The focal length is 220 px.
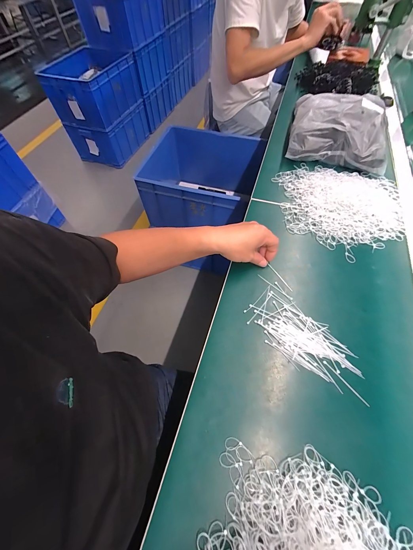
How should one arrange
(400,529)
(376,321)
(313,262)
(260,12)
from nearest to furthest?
(400,529)
(376,321)
(313,262)
(260,12)

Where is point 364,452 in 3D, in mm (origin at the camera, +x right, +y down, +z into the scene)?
(210, 236, 296)

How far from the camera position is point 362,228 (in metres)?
0.48

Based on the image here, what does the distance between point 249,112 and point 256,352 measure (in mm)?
1122

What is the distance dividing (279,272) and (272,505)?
1.115ft

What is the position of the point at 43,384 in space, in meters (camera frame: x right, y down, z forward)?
(-0.144, 0.097, 0.197)

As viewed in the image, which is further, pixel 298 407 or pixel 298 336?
pixel 298 336

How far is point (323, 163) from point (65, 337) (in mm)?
704

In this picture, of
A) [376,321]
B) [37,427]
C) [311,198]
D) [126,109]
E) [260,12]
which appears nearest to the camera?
[37,427]

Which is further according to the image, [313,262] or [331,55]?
[331,55]

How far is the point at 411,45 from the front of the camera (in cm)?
94.9

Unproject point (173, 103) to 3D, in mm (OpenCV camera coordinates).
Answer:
(-328, -1722, 2232)

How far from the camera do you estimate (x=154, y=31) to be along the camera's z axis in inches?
69.95

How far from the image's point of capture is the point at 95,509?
0.791 feet

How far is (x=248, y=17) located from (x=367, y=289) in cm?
94.9

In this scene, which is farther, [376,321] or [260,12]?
[260,12]

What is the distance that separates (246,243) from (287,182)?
303 mm

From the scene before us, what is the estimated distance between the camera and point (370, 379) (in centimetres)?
33.6

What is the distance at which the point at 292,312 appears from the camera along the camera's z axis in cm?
39.5

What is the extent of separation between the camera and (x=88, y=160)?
1876 mm

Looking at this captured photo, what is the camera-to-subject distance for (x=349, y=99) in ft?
2.09

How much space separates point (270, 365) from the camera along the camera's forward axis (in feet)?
1.16

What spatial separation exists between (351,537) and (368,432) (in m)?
0.11
